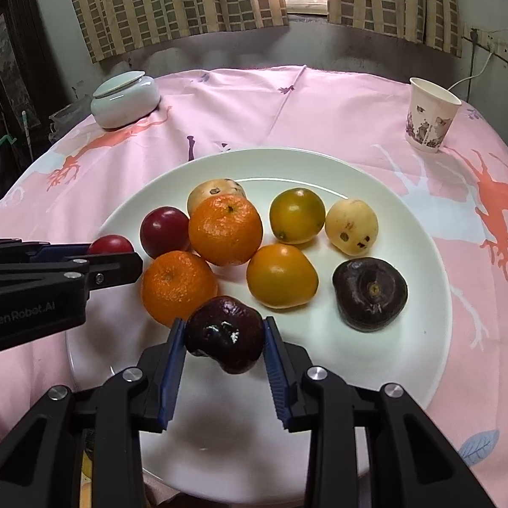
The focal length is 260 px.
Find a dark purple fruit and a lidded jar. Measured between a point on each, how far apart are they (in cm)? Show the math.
Dark purple fruit: pixel (225, 332), depth ~ 10.3 cm
Lidded jar: pixel (124, 95), depth ~ 37.2 cm
Offset in the image plane ~ 36.7 cm
Depth offset = 37.2 - 10.3 = 26.9 cm
Total distance = sqrt(offset in the image plane**2 + depth offset**2) = sqrt(36.7**2 + 26.9**2) = 45.5 cm
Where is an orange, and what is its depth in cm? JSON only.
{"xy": [178, 285], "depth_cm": 14.3}
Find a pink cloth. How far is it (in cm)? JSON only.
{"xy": [335, 105], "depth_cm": 32.6}
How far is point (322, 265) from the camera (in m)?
0.176
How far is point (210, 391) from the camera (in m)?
0.141
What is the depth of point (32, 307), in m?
0.063
